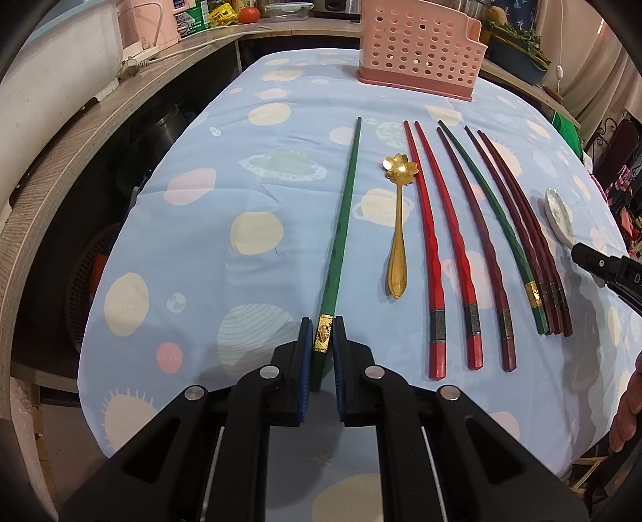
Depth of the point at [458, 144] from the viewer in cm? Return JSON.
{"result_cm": 20.4}
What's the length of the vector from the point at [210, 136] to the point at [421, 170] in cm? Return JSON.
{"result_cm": 20.5}
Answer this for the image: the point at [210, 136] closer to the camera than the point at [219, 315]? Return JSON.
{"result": false}
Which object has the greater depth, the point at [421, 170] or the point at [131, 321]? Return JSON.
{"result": "point at [421, 170]"}
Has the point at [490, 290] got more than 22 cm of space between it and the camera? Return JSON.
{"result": false}
